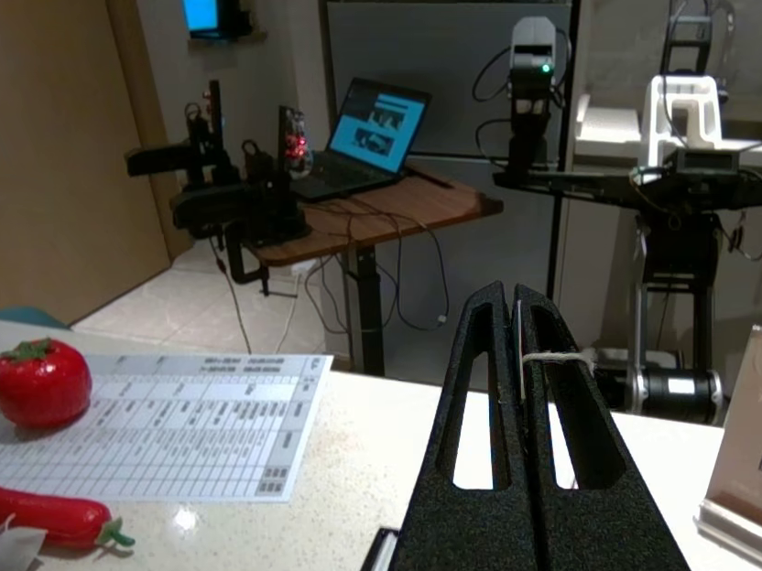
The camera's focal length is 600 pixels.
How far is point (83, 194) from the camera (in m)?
2.183
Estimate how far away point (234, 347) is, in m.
2.167
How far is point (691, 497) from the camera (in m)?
0.462
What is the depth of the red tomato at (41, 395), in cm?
52.3
